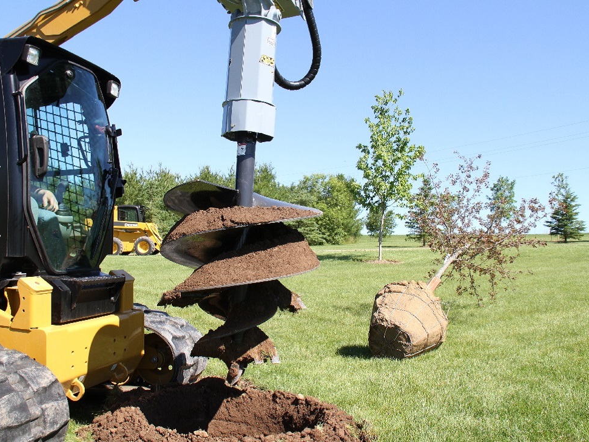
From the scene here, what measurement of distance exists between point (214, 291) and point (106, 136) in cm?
149

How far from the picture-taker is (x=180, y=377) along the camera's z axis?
502cm

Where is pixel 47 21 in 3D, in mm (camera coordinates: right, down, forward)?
(-2311, -1865, 5265)

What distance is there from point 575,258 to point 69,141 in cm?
2737

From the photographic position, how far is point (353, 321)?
1017cm

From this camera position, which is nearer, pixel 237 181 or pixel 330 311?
pixel 237 181

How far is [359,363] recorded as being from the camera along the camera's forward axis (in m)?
6.84

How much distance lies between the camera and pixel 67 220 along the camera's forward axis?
3905 mm

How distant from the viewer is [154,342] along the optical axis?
506 cm

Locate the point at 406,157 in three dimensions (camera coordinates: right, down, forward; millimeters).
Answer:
(4923, -2797, 25155)

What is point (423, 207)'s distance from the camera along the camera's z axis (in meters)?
10.3

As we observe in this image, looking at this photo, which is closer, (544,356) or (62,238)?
(62,238)

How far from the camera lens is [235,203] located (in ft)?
12.6

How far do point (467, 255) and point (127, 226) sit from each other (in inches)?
886

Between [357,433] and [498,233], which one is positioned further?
[498,233]

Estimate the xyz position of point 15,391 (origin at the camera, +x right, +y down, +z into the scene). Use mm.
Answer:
(-1528, 935, 3076)

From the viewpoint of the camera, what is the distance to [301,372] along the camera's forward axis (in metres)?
6.28

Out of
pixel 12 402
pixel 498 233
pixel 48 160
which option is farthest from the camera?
pixel 498 233

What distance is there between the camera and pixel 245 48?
11.7 feet

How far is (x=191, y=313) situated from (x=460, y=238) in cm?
505

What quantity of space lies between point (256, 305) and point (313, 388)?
6.27ft

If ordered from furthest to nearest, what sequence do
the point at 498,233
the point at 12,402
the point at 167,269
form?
the point at 167,269 → the point at 498,233 → the point at 12,402

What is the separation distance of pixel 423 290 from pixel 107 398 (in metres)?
4.48
